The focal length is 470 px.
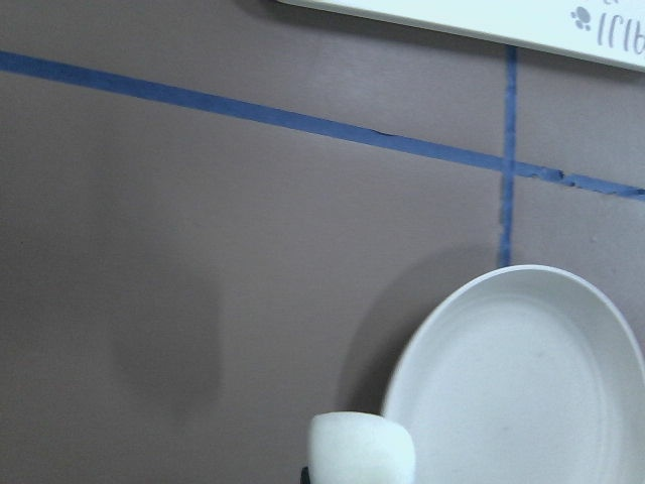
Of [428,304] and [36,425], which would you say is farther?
[428,304]

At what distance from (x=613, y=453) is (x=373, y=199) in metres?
0.238

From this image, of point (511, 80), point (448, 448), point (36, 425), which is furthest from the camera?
point (511, 80)

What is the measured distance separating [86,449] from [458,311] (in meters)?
0.212

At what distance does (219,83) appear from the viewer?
26.4 centimetres

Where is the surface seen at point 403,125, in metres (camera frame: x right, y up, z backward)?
(0.051, 0.076, -0.297)

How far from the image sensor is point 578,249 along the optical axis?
1.081 feet

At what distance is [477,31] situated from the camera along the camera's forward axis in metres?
0.307

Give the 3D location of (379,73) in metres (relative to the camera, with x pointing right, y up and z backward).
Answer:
(0.036, 0.108, -0.296)

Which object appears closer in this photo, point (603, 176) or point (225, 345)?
point (225, 345)

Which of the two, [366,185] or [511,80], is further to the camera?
[511,80]

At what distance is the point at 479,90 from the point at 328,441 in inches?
10.34

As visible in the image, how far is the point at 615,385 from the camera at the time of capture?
0.320 m

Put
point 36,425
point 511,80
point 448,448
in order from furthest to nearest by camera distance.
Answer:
point 511,80
point 448,448
point 36,425

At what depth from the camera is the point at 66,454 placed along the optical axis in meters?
0.221

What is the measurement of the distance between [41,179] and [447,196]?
0.231m

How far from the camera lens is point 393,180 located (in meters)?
0.291

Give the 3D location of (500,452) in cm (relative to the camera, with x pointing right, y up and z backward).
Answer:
(11.0, -12.8, -28.9)

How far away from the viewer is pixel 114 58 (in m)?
0.248

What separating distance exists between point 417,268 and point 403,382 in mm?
68

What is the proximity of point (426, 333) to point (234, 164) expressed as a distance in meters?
0.146

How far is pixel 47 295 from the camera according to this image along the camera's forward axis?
0.226 metres

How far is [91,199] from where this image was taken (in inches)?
9.32
